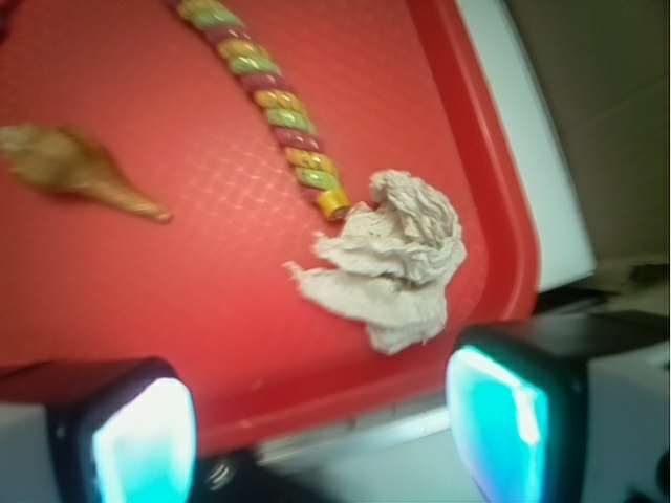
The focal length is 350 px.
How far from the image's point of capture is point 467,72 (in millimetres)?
167

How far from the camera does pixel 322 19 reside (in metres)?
0.18

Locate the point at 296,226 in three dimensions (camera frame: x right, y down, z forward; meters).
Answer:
(-0.011, -0.015, 0.172)

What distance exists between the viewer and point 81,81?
6.56 inches

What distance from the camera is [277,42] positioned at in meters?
0.17

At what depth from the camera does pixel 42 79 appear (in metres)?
0.17

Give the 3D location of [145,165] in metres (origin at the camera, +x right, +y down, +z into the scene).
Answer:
(-0.086, -0.045, 0.168)

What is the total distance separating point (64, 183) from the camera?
0.498ft

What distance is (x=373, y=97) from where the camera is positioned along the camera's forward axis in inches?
7.04

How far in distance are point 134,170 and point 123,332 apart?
80 millimetres

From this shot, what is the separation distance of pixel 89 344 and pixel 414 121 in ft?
0.65

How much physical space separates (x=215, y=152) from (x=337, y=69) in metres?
0.08

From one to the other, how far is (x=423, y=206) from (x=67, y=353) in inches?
7.09

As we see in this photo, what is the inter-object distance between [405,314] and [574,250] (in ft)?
0.39

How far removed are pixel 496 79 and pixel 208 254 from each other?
0.19m

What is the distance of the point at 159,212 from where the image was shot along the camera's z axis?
0.17m

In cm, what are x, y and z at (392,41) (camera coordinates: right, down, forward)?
(4.0, -11.6, 18.1)

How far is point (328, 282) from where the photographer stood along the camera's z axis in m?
0.15
